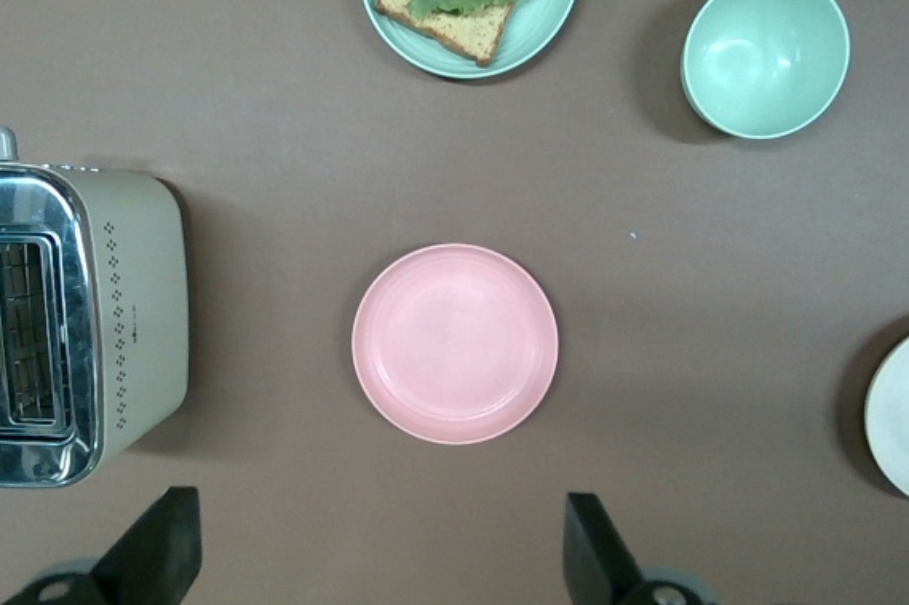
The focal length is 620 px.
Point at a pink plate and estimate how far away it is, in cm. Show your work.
Position in the image: (454, 344)
Endpoints: (352, 344), (558, 344)
Apparent size = 558 − 352 = 206 px
Physical size ≈ 20.2 cm
Distance = focal length × physical size / apparent size = 620 × 20.2 / 206 = 60.8 cm
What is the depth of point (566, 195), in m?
0.593
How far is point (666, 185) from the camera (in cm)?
58.5
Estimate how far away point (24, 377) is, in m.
0.480
